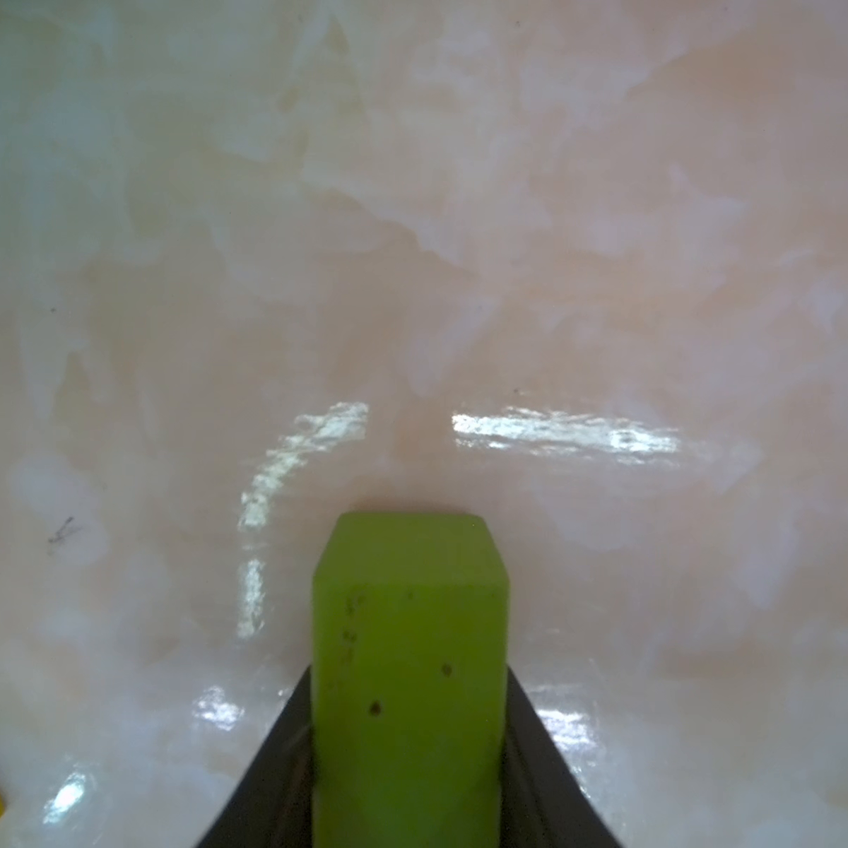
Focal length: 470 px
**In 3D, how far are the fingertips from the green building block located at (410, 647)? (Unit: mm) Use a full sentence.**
The green building block located at (410, 647) lies roughly 32 millimeters from the fingertips.

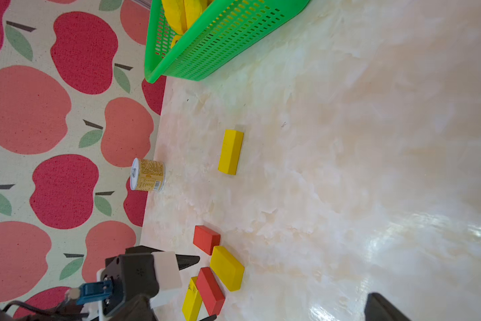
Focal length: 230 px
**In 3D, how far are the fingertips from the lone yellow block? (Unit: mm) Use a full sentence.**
The lone yellow block lies roughly 253 millimeters from the fingertips.

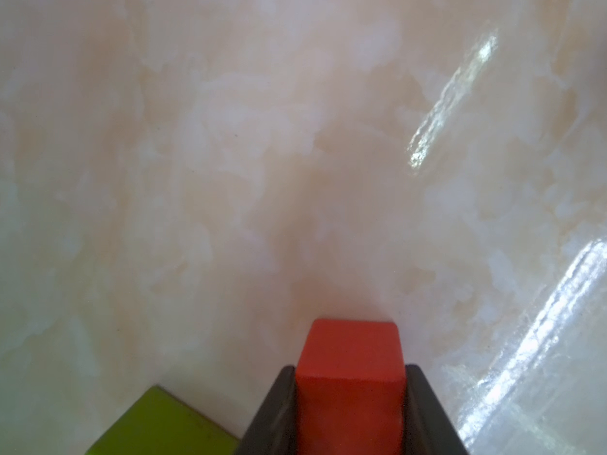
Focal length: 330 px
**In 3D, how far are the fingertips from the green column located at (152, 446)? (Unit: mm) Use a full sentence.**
The green column located at (152, 446) lies roughly 69 millimeters from the fingertips.

